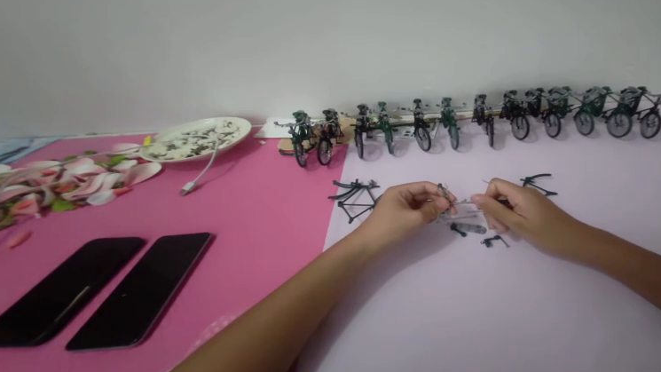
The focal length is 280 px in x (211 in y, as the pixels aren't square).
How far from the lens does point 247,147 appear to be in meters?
0.689

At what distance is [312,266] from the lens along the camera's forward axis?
0.320 m

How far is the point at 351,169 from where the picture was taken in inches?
21.18

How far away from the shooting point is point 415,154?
52.3cm

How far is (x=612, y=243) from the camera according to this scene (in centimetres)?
23.6

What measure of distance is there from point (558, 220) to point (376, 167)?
0.326 meters

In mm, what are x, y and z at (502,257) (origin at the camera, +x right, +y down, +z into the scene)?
(200, 117, 306)

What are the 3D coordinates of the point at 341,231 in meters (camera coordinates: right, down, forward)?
(0.019, 0.084, 0.425)

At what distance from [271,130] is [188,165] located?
0.186m

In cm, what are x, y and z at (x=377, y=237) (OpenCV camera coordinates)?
(5.2, 7.4, 31.4)

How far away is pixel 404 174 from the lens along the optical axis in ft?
1.595

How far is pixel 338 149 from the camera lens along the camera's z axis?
60.1 cm

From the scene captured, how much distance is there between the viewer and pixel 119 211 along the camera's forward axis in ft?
2.013

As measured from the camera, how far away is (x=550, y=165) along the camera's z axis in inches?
15.80

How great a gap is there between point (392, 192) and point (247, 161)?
0.390 meters

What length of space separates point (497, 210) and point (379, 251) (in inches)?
5.71
